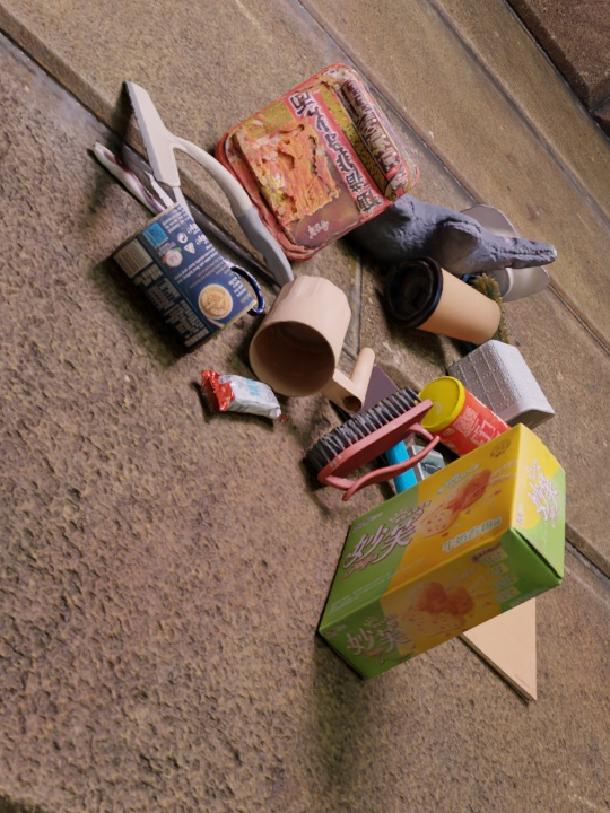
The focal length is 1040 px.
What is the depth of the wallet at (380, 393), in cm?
113.1
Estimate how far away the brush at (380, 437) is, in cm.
101.0
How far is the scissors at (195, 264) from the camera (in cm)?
98.7
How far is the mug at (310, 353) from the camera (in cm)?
101.7
